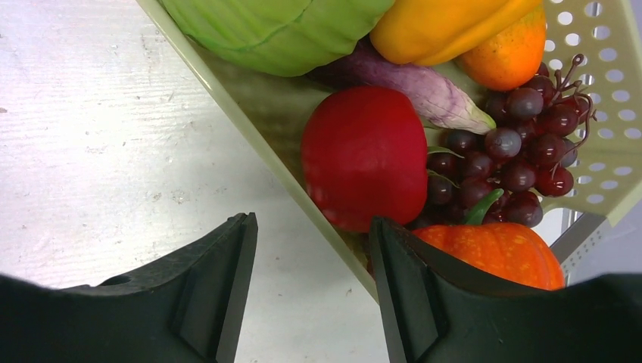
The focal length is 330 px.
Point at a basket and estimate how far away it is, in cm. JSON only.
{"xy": [268, 103], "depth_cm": 20.5}
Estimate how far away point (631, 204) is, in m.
0.206
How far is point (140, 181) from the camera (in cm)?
19.4
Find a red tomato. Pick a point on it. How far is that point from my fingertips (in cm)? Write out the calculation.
Where the fingertips would meet: pixel (311, 221), depth ≈ 14.9 cm
Red tomato: pixel (364, 147), depth ≈ 15.4 cm
Forward = object depth - fingertip depth = 15.4 - 14.9 = 0.5 cm
Right of the fingertips ≈ 2.4 cm
Down from the fingertips ≈ -3.4 cm
Total distance = √(forward² + right² + down²) = √(0.5² + 2.4² + (-3.4)²) = 4.2 cm
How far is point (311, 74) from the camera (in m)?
0.188
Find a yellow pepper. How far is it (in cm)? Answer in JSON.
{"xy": [426, 30], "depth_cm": 14.0}
